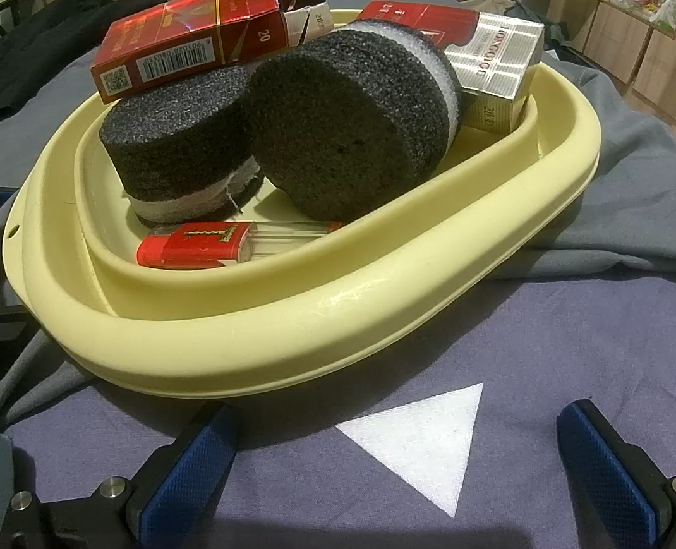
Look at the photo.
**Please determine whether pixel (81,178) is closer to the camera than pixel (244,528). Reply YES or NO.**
NO.

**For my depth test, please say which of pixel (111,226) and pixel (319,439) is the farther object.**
Pixel (111,226).

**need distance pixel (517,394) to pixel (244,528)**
11.0 centimetres.

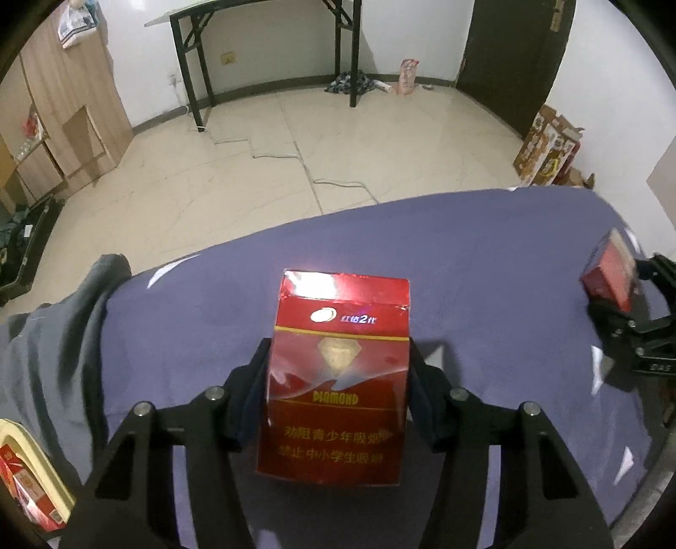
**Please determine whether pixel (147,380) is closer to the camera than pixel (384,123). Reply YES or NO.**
YES.

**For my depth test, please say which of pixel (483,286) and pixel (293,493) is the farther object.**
Pixel (483,286).

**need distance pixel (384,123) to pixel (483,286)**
134.8 centimetres.

